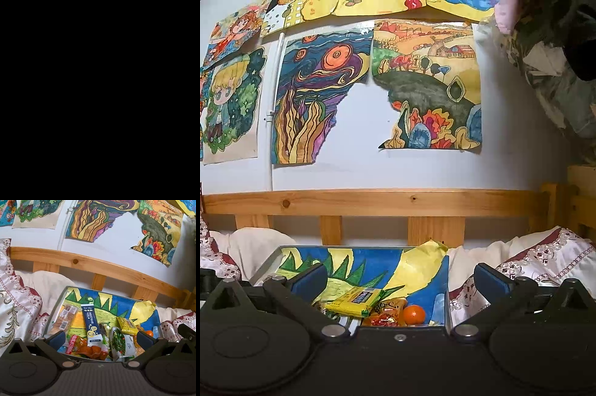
- measured depth of the wooden bed rail seen at (85,263): 40.8cm
- the spot at pixel (170,299) / the shallow tray seen at (55,311) distance: 54.5cm
- farther object (the shallow tray seen at (55,311) | the spot at pixel (170,299)): the spot at pixel (170,299)
